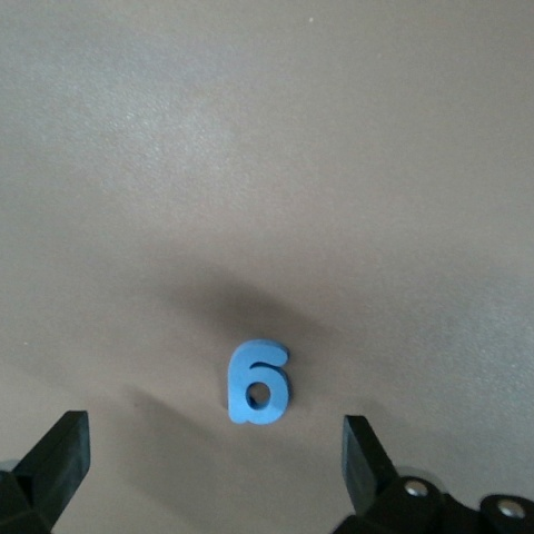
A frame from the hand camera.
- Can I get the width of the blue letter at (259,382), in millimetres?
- 24 millimetres or so.
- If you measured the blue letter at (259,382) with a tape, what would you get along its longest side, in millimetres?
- Probably 35 millimetres.
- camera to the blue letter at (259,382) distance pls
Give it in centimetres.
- 17.6 centimetres, roughly.
